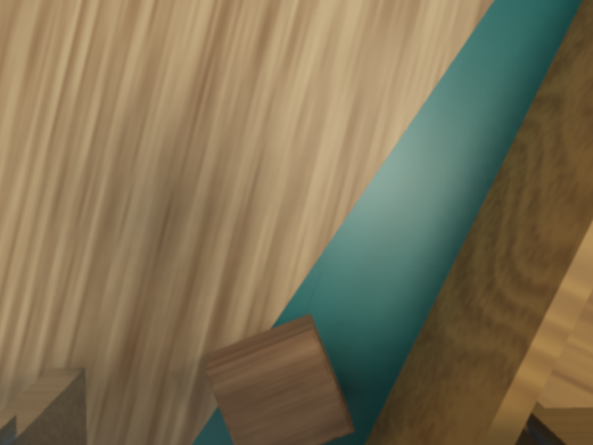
Prompt: Can you tell if the block at (x=278, y=394) is more than 300 mm away from the camera?
Response: No

Prompt: How far off is pixel (x=16, y=334) from whoever took this picture? (Unit: millimeters)
Response: 155 mm

Prompt: For this image, determine the depth of pixel (x=320, y=90). (Unit: millimeters)
Response: 152 mm

Prompt: How far does pixel (x=16, y=334) sit from pixel (x=273, y=64)? (Unit: millimeters)
Response: 105 mm

